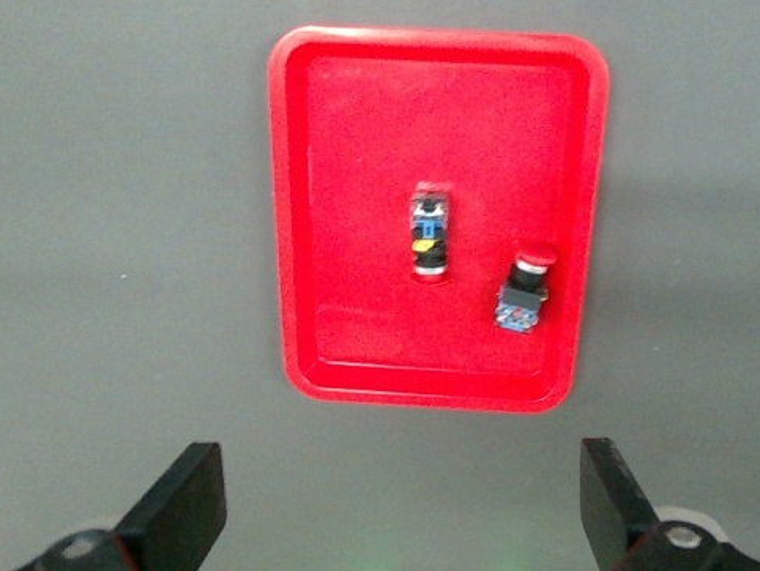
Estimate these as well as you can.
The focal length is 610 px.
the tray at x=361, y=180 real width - 10.6 in
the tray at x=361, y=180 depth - 20.9 in
